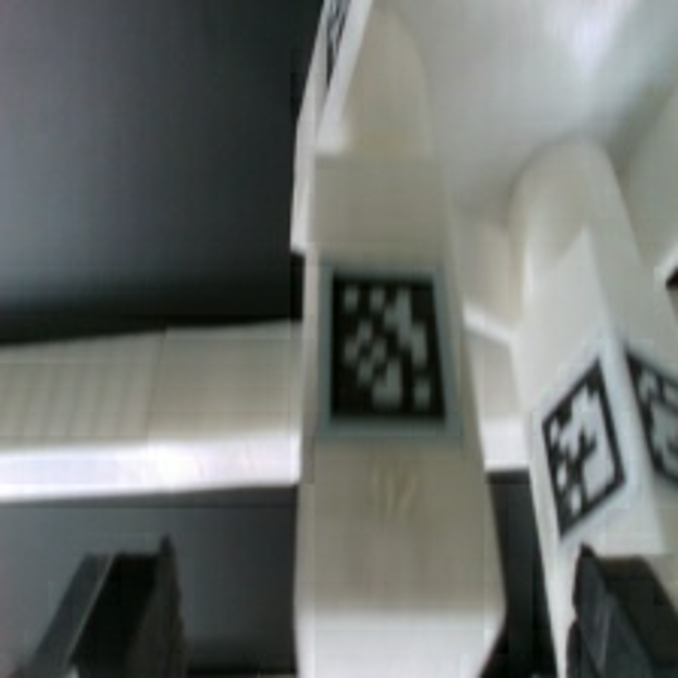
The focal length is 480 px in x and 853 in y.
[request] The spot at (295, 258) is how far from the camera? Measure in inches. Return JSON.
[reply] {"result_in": 6.9}
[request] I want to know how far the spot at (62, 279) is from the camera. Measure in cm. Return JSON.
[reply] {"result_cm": 17.9}
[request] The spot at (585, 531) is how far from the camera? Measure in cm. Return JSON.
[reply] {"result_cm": 11.3}
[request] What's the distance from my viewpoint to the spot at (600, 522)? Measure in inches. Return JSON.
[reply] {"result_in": 4.3}
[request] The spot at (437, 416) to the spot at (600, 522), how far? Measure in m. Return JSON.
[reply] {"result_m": 0.054}
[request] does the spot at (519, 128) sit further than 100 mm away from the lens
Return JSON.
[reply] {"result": true}
